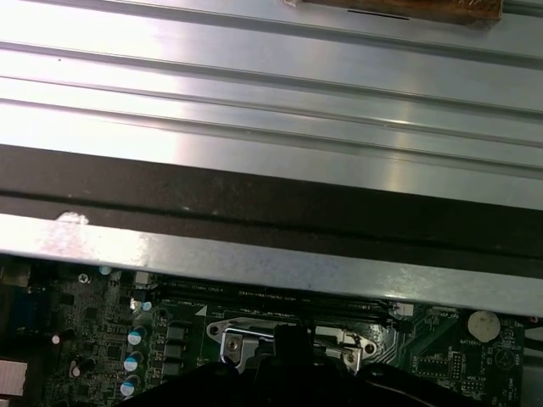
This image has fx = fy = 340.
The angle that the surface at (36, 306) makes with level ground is 41°.
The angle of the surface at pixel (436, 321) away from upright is 89°.
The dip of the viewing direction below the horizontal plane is 87°.
